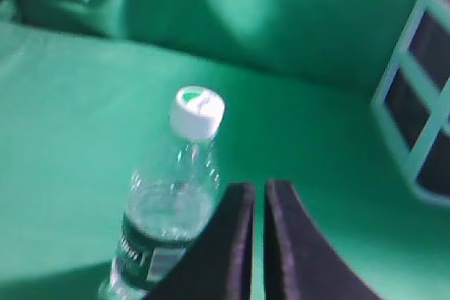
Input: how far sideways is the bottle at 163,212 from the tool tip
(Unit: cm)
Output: From here, 6.3 cm left.
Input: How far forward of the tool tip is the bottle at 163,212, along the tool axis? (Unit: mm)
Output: Estimated 179 mm.
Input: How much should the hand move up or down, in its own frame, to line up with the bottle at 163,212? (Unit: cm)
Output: Go 12.3 cm down.
